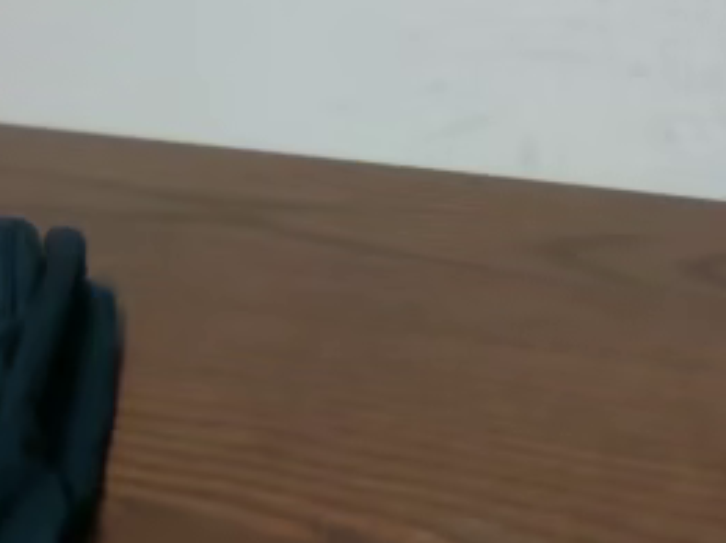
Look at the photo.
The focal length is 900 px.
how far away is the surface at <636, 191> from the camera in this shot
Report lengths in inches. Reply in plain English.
23.4 in from the camera.
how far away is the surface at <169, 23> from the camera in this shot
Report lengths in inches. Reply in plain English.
25.0 in from the camera.
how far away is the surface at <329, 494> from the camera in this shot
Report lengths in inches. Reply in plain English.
13.8 in from the camera.
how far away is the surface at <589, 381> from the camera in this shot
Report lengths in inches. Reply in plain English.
16.1 in from the camera.
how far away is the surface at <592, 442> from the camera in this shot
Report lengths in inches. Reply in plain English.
14.6 in from the camera.
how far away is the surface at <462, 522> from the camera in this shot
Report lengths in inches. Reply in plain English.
13.1 in from the camera.
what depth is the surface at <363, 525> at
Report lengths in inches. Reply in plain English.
Roughly 13.2 in from the viewpoint.
